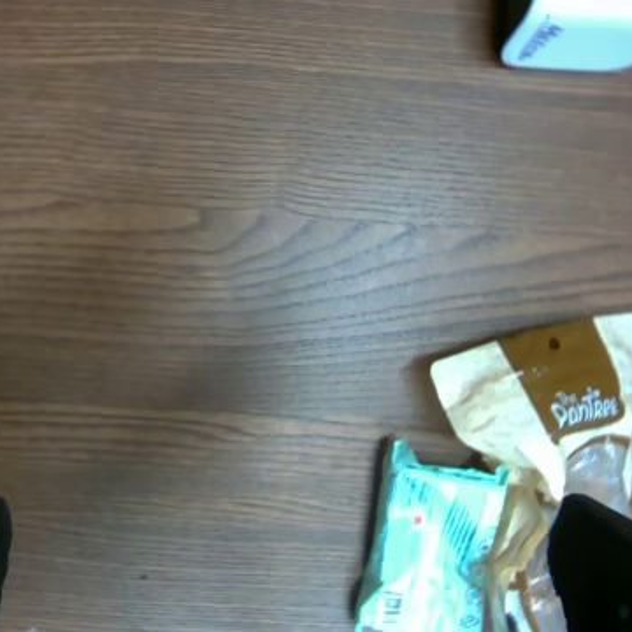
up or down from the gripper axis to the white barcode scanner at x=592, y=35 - Up
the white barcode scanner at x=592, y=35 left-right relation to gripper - Right
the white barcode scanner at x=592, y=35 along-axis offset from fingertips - 278 mm
